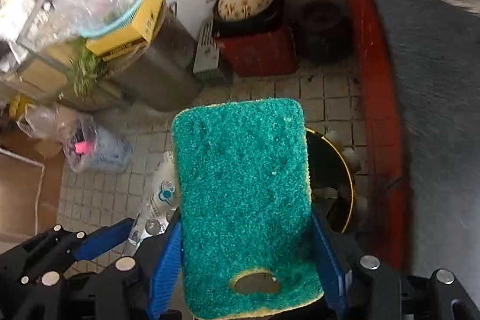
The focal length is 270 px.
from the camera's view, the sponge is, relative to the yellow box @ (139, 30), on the right.
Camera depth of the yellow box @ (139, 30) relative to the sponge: farther.
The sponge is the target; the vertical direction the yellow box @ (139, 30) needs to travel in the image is down.
